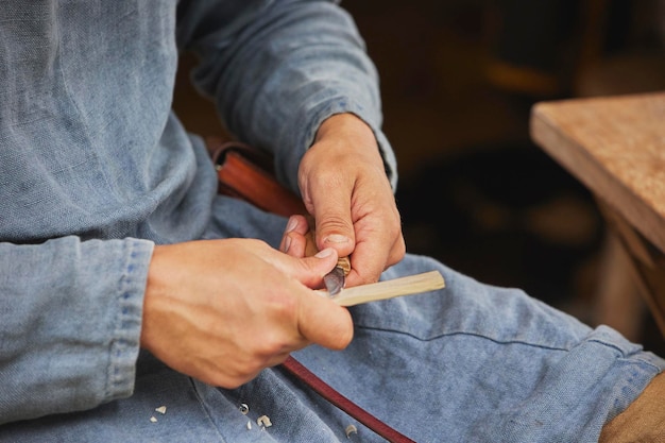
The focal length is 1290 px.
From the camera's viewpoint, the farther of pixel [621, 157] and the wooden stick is pixel [621, 157].
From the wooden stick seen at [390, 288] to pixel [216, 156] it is 24 centimeters.
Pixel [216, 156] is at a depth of 92 centimeters.
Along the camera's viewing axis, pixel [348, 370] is 80 centimeters out.
